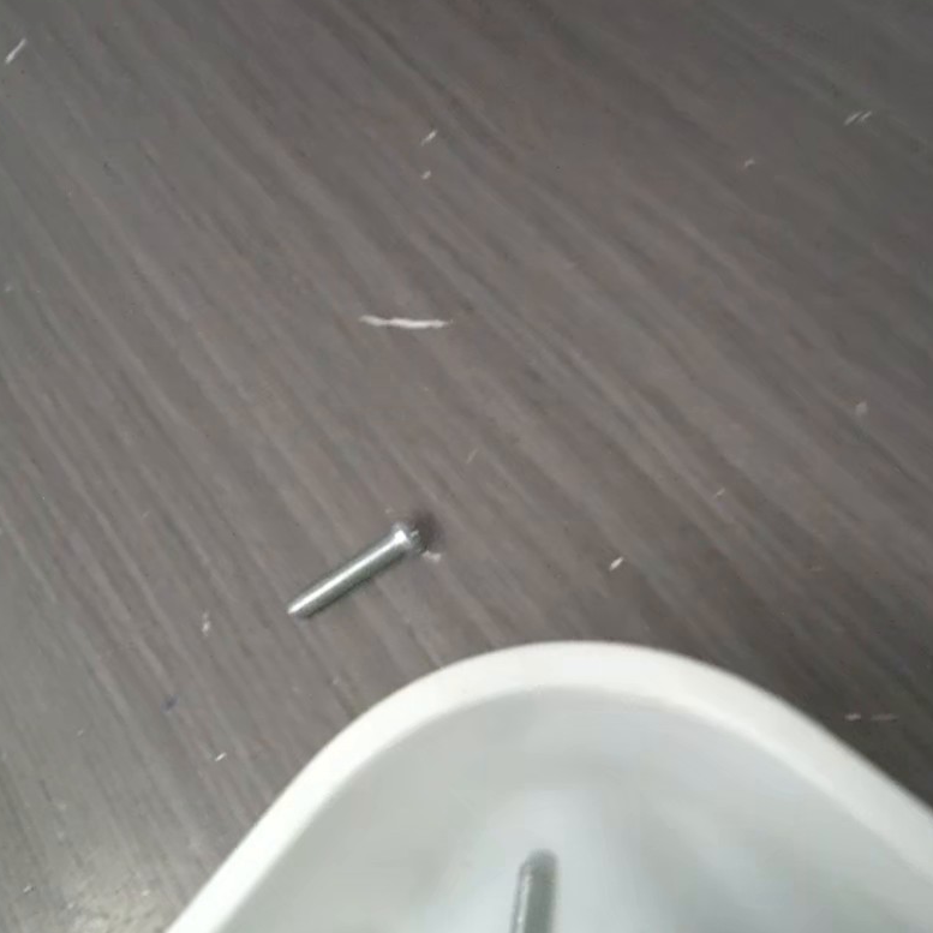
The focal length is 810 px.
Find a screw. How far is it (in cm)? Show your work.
Location: (399, 546)
Endpoints: (288, 608), (418, 531)
Apparent span = √((418 - 288)² + (608 - 531)²) = 151 px
Real span ≈ 3.4 cm
Distance from the camera = focal length · real span / apparent span = 810 · 3.4 / 151 = 18.2 cm
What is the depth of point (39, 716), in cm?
19.0
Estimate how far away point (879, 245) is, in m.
0.192
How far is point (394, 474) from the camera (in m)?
0.194
